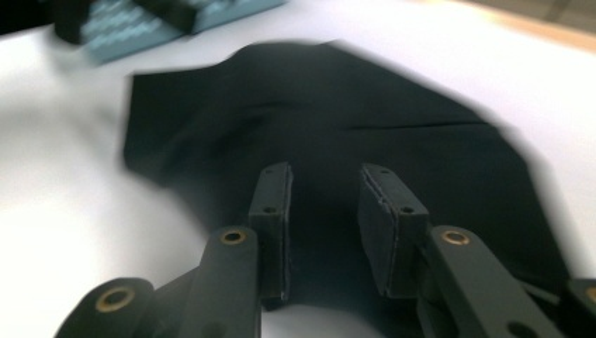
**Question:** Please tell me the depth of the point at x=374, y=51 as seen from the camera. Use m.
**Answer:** 0.313

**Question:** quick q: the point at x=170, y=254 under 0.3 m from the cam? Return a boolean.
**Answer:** True

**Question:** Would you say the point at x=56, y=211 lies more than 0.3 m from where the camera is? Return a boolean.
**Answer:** False

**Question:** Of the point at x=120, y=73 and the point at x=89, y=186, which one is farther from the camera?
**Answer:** point at x=120, y=73

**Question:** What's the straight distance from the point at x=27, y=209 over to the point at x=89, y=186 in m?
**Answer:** 0.038

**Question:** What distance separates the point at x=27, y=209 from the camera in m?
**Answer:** 0.199

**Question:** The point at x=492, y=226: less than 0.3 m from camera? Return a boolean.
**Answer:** True

